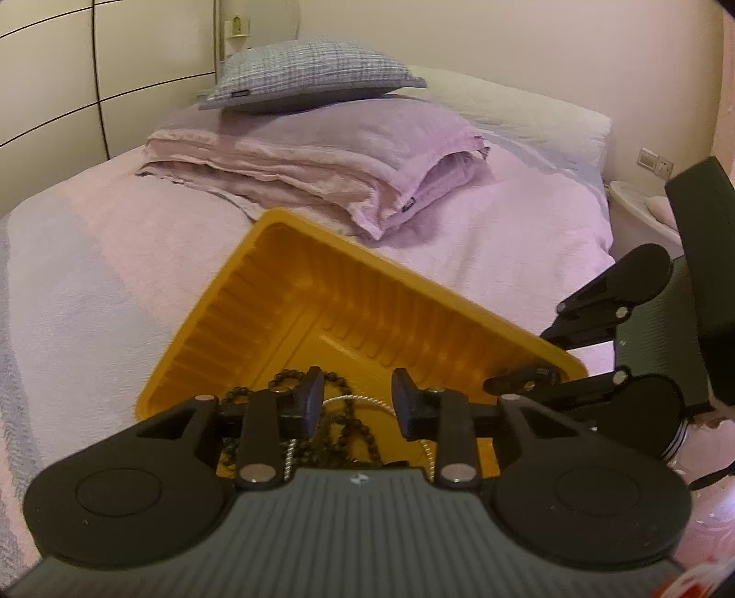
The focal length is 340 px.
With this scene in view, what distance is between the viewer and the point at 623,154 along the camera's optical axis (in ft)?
3.30

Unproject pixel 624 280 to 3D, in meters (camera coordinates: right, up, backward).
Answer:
(0.151, 0.007, -0.153)

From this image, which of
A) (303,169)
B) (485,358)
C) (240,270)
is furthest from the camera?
(303,169)

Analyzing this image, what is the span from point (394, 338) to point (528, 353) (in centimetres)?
10.2

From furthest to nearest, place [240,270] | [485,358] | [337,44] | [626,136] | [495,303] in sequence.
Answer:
[626,136], [337,44], [495,303], [240,270], [485,358]

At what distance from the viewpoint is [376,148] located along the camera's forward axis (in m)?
0.43

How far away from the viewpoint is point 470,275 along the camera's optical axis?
1.436ft

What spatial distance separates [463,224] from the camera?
1.813ft

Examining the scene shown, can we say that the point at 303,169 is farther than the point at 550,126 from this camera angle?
No

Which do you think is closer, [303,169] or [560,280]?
[560,280]

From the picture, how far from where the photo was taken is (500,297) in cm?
40.5

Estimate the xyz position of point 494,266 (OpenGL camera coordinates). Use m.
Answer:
(0.188, 0.037, -0.458)

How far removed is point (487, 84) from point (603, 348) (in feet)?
3.93

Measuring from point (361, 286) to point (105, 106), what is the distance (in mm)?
2121

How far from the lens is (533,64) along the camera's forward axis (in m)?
1.02

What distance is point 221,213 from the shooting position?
558 millimetres

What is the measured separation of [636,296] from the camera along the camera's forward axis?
0.14m

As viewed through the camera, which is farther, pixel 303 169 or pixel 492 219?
pixel 492 219

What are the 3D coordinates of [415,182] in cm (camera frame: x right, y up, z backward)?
(7.6, 15.1, -45.5)

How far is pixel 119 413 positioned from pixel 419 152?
0.49 meters

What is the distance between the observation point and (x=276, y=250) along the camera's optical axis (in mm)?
264

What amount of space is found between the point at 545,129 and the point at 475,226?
0.81 meters

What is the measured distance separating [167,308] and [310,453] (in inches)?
10.32
